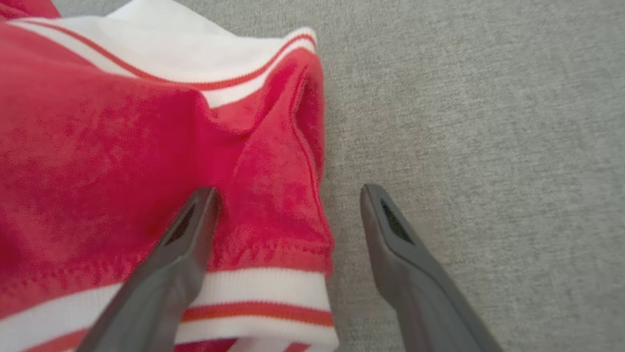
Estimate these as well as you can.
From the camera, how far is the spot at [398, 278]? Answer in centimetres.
7.8
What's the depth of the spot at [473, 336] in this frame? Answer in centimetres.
6.2
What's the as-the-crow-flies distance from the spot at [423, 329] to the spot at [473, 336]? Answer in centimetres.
0.9
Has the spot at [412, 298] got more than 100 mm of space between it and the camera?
no
